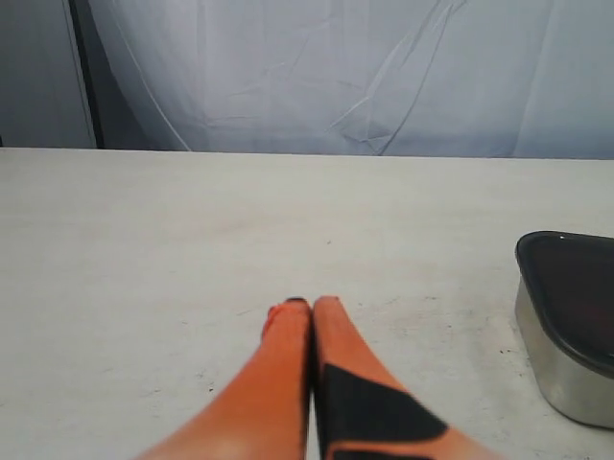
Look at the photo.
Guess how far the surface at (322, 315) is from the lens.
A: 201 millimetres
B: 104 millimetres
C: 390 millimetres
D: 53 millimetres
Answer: B
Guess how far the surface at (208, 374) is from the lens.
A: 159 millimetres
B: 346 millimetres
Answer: B
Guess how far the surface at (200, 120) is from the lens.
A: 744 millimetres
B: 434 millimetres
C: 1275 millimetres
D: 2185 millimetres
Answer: A
